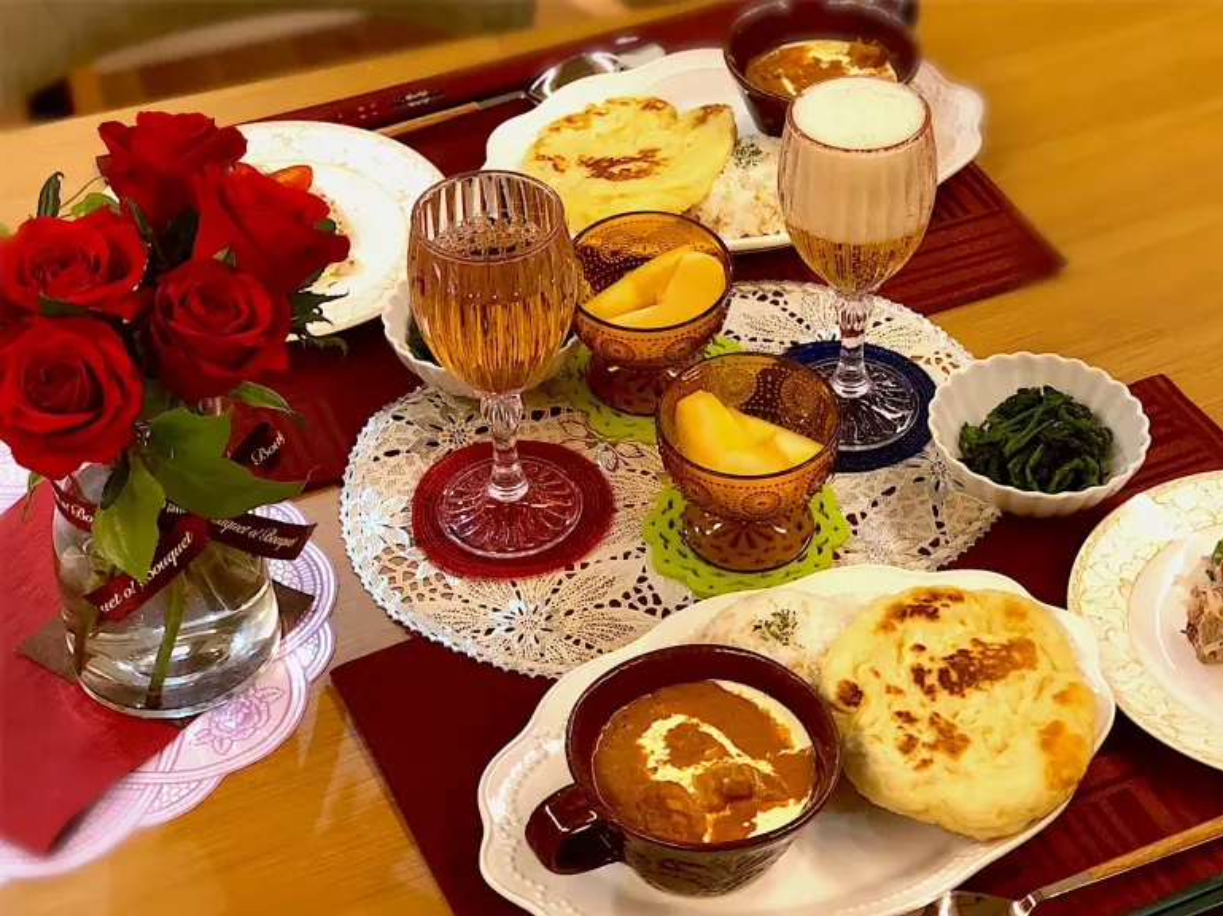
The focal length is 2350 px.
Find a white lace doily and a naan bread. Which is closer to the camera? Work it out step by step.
White lace doily: at (635, 474), depth ≈ 124.4 cm
Naan bread: at (961, 708), depth ≈ 104.6 cm
Compare the depths: 104.6 < 124.4
Answer: naan bread
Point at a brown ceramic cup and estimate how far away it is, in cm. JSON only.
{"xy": [656, 857], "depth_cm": 99.1}
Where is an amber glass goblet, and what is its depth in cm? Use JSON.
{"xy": [498, 344], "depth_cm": 114.3}
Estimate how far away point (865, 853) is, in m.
1.05
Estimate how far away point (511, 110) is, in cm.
149.5
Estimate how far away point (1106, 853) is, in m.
1.07
